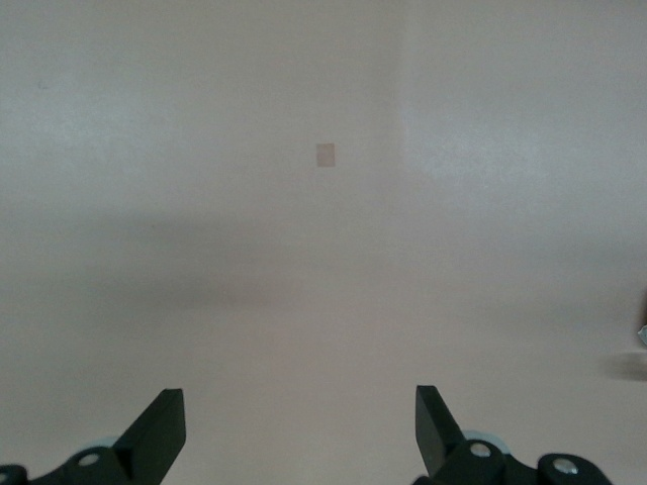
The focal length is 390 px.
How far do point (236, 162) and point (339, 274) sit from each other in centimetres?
20.5

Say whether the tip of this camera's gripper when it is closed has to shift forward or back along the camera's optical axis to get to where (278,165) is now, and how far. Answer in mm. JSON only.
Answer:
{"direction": "forward", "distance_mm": 354}

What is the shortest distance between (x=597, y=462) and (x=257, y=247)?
60.8 cm

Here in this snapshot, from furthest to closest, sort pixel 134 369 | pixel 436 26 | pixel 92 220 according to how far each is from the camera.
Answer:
pixel 134 369 → pixel 92 220 → pixel 436 26

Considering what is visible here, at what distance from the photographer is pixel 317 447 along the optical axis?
585 millimetres

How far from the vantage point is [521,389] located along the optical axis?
22.56 inches

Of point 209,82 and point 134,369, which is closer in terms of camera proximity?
point 209,82

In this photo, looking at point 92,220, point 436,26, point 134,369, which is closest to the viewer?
point 436,26

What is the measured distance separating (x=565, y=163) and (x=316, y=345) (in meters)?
0.420

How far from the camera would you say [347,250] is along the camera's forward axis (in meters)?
0.537

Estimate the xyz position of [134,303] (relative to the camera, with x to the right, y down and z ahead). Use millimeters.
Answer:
(-269, 80, 547)

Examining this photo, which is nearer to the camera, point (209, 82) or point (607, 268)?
point (209, 82)

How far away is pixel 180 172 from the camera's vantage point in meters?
0.519

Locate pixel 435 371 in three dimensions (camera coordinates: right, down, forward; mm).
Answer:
(157, 181, 567)

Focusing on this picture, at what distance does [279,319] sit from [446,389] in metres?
0.265

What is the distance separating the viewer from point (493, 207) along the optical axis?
1.737ft

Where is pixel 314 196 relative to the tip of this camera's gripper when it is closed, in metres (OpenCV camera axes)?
(-0.005, -0.130, 0.361)

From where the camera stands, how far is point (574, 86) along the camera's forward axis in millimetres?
504

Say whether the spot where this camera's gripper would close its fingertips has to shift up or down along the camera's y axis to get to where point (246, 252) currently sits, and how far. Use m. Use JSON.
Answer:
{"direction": "up", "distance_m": 0.055}

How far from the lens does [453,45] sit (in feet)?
1.625

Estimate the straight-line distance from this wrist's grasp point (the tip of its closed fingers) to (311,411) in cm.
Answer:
44.9

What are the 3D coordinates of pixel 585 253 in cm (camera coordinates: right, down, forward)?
(36.1, 0.9, 54.1)

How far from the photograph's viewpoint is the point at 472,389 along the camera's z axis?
572mm

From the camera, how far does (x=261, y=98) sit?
1.655 feet

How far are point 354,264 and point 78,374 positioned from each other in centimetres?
43.0

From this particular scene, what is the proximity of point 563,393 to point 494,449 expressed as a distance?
1.921ft

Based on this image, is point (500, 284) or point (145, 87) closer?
point (145, 87)
